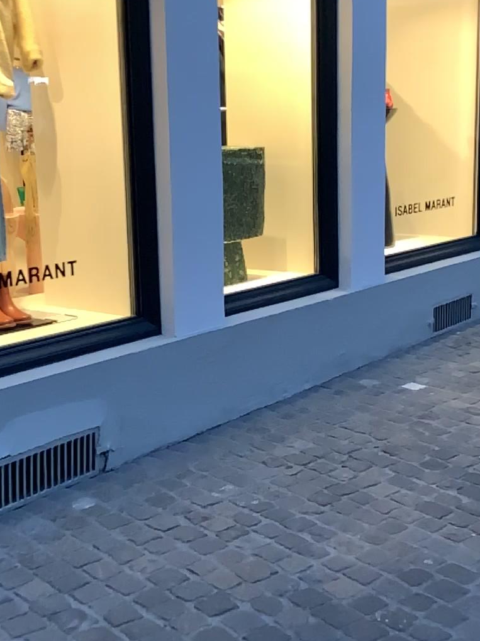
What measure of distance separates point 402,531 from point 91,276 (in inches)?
68.4

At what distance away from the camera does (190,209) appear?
386 centimetres

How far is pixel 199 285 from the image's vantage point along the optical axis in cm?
394

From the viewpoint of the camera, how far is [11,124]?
13.1 ft

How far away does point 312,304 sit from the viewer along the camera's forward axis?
4.64m

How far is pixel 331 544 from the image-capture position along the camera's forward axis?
3.01m

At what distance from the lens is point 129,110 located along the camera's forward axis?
382 centimetres

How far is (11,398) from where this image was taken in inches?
129

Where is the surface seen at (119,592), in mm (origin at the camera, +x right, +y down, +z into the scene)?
(-325, 733, 2724)

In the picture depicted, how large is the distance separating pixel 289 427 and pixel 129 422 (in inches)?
27.8

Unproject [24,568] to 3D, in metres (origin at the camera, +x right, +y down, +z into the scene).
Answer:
(-0.61, 0.70, 2.85)

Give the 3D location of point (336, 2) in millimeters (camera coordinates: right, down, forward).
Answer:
(448, -1477, 4613)

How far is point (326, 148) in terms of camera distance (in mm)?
4761

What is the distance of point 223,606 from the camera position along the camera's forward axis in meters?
2.65
